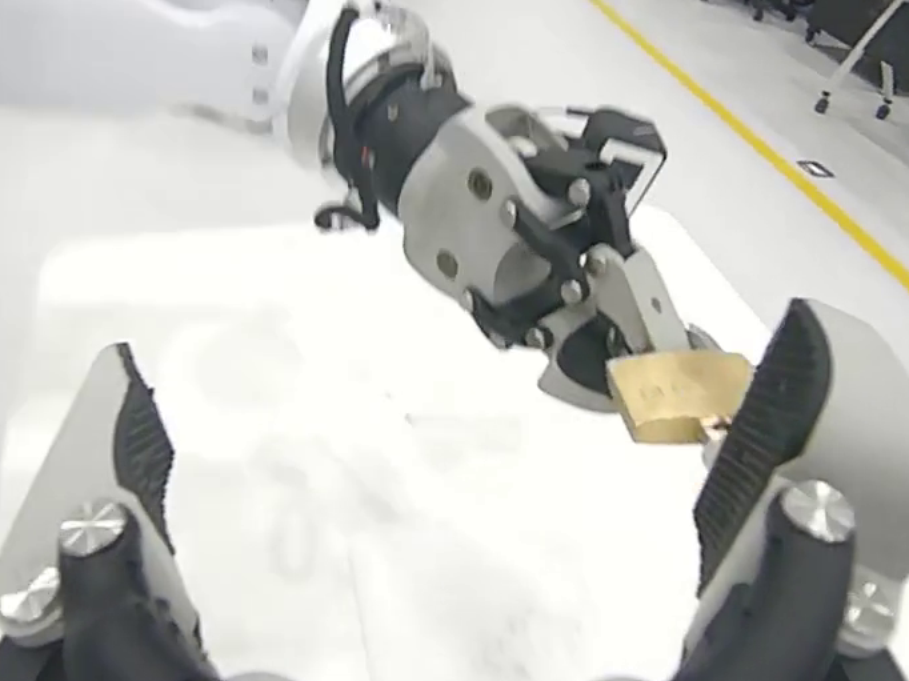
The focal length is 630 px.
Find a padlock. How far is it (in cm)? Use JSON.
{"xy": [679, 396], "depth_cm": 19.5}
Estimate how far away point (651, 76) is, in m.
2.84
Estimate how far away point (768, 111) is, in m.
2.73
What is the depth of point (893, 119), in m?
2.84
